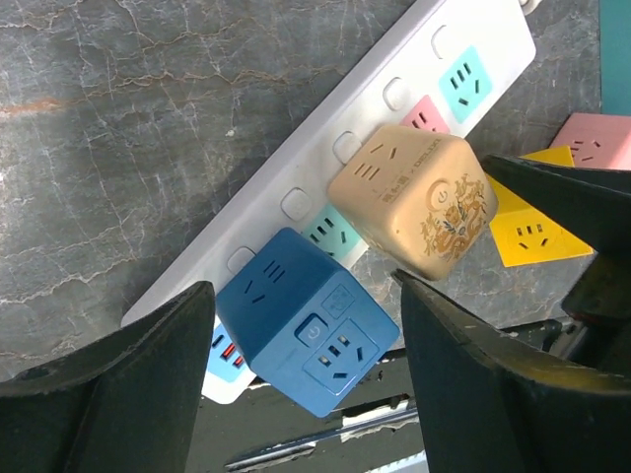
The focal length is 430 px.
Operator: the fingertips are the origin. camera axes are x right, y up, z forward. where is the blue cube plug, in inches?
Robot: [0.0, -0.7, 1.2]
